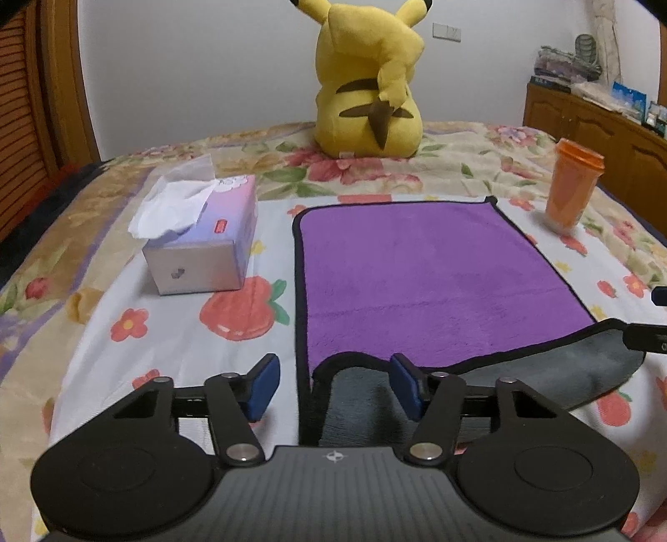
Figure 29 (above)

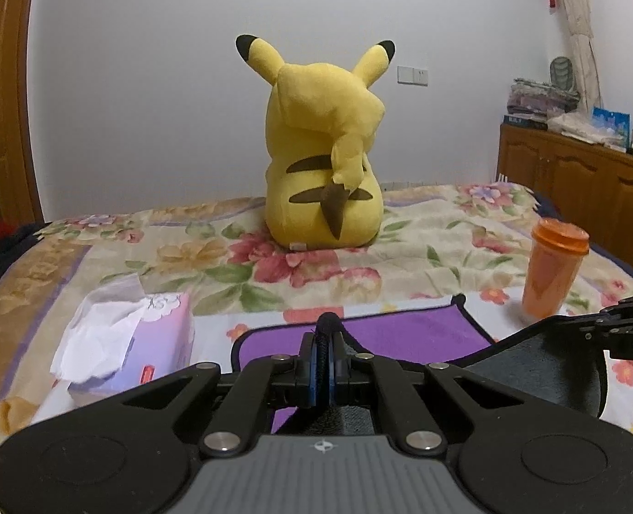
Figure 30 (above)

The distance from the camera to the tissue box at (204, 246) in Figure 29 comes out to 244 mm.
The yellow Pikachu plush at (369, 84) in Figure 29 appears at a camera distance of 515 mm.
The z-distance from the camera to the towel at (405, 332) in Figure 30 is 379 mm.
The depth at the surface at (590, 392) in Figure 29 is 167 mm.
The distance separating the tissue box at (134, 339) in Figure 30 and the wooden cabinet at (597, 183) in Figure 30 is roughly 1613 mm.
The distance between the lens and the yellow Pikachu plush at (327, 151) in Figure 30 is 586 mm.
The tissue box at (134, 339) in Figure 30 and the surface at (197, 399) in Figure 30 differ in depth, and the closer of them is the surface at (197, 399) in Figure 30.
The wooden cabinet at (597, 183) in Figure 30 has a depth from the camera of 1057 mm.
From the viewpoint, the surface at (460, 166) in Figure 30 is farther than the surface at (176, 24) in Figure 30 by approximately 547 mm.
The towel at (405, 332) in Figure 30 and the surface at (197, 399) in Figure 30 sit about 335 mm from each other.
